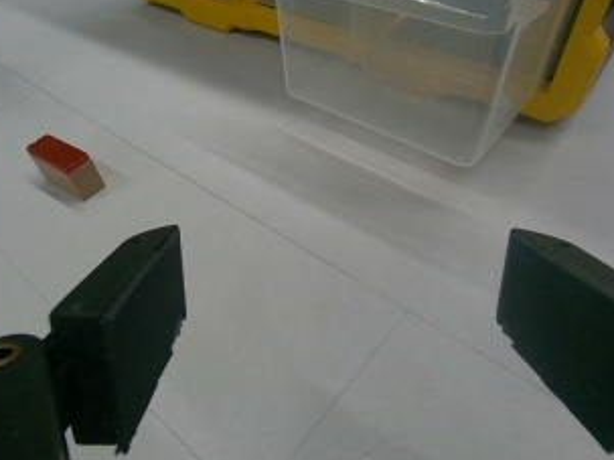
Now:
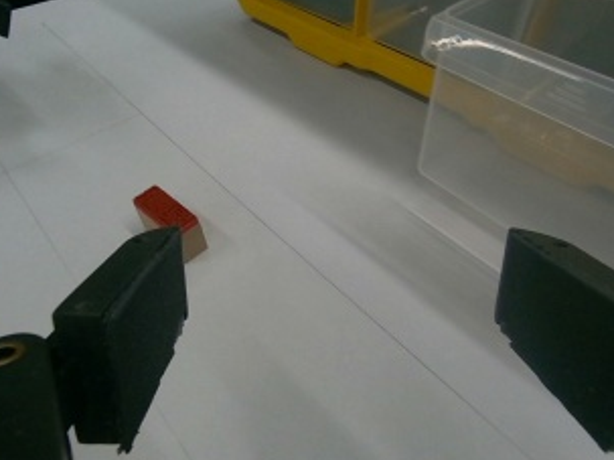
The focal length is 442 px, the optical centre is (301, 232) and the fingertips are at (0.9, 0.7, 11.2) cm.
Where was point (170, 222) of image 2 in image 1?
[62, 160]
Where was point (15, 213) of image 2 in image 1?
out of view
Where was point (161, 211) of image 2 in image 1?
[52, 153]
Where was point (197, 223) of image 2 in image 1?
[89, 162]
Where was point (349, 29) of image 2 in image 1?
out of view
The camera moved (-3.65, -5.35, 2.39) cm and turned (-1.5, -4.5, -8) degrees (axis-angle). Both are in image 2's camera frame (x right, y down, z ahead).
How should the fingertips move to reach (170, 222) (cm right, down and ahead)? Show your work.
Match in image 1: (62, 160)
Lens distortion: small
Without the rotation = (62, 160) rotated by (1.5, 4.5, 8) degrees = (116, 122)
Parallax in y = 122 − 222 = -100 px
Pixels from centre = 122 − 232 = -110 px
Depth = (focal length × move down − pixels from centre × move ahead) ÷ parallax = (442 × (-5.35) − (-110) × 2.39) ÷ (-100) = (-2364.7 − (-262.9)) ÷ (-100) = -2101.8 ÷ (-100) = 21.0 cm
Right of the camera = (x − centre x) × depth ÷ focal length = (170 − 301) × 21.0 ÷ 442 = -6.2 cm
Down from the camera = (y − centre y) × depth ÷ focal length = (222 − 232) × 21.0 ÷ 442 = -0.5 cm
Offset = (right, down, depth) − fingertips = (-6.2, -0.5, 21.0) − (0.9, 0.7, 11.2) = (-7.1, -1.2, 9.8) cm
If I closed now, would that point be between the fingertips? no
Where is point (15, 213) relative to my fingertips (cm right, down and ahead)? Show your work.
Match in image 1: out of view, so can't triangulate
Estimated depth ≈ 24.7 cm
Right of the camera = (x − centre x) × depth ÷ focal length = (15 − 301) × 24.7 ÷ 442 = -16.0 cm
Down from the camera = (y − centre y) × depth ÷ focal length = (213 − 232) × 24.7 ÷ 442 = -1.1 cm
Offset = (right, down, depth) − fingertips = (-16.0, -1.1, 24.7) − (0.9, 0.7, 11.2) = (-16.9, -1.8, 13.5) cm
If I closed now, would that point be between the fingertips? no
